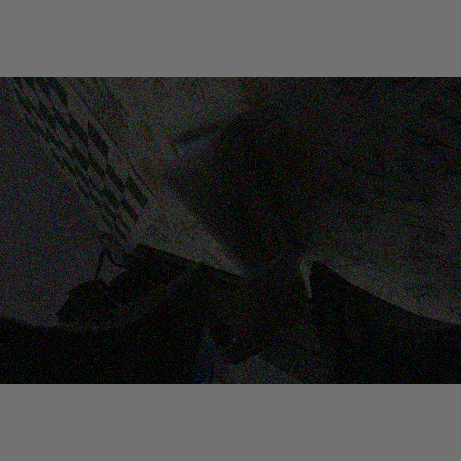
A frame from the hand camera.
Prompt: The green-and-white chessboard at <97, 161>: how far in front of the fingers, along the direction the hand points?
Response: About 23.4 centimeters

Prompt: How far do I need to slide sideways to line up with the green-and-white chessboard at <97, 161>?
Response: 22.3 centimeters to the left

